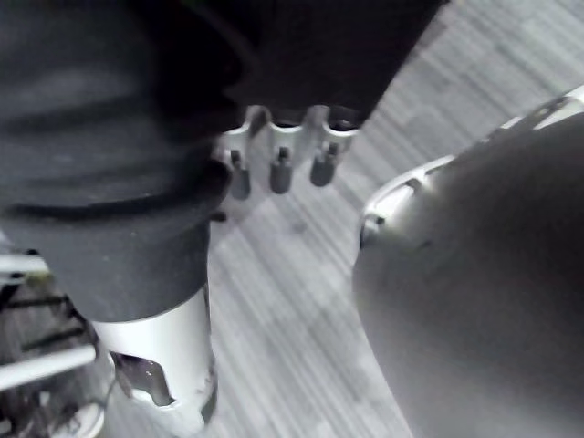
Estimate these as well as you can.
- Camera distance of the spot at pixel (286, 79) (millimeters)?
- It's about 68 mm away.
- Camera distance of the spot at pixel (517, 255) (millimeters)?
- It's about 83 mm away.
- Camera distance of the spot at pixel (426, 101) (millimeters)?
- It's about 598 mm away.
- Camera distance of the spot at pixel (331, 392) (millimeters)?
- It's about 637 mm away.
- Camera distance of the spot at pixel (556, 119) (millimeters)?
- It's about 114 mm away.
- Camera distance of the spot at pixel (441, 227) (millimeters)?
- It's about 114 mm away.
